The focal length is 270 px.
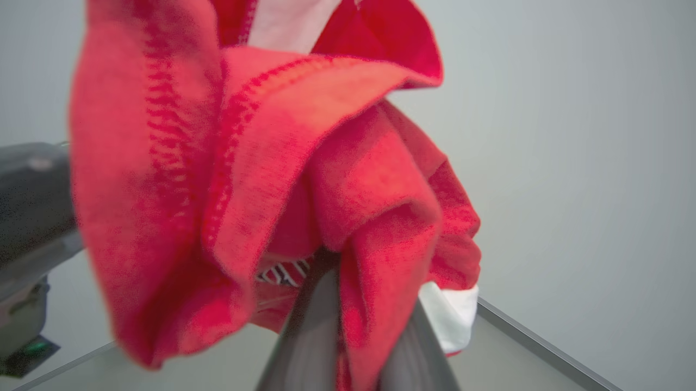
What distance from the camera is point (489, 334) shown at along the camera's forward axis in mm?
643

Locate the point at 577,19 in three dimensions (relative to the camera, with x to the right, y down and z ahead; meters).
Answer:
(0.329, -0.252, 0.362)

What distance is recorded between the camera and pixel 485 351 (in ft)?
2.023

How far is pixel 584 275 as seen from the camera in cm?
46.4

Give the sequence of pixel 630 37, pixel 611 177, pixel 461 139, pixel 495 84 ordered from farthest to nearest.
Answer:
pixel 461 139 → pixel 495 84 → pixel 611 177 → pixel 630 37

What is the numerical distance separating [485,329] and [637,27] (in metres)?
0.646

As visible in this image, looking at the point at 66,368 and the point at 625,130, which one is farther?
the point at 66,368

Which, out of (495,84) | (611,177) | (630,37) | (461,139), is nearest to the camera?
(630,37)

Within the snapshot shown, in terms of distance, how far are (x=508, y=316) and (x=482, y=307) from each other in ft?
0.195

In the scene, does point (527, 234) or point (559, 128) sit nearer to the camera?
point (559, 128)

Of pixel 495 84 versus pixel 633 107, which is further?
pixel 495 84

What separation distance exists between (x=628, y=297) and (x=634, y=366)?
5.52 inches

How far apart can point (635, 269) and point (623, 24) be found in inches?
14.40

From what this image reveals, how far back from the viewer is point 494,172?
53.1 cm

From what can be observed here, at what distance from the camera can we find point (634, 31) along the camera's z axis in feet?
1.061

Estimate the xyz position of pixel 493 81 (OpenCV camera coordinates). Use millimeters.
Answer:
(266, -206, 476)

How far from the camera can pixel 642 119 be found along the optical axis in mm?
348

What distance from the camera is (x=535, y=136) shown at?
1.498 feet

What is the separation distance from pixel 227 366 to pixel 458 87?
774 mm

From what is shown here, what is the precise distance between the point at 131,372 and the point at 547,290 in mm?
893

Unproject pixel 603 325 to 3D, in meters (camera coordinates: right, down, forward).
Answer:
(0.465, 0.235, 0.461)

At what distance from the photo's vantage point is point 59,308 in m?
0.498

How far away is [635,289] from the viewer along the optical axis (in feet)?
1.347
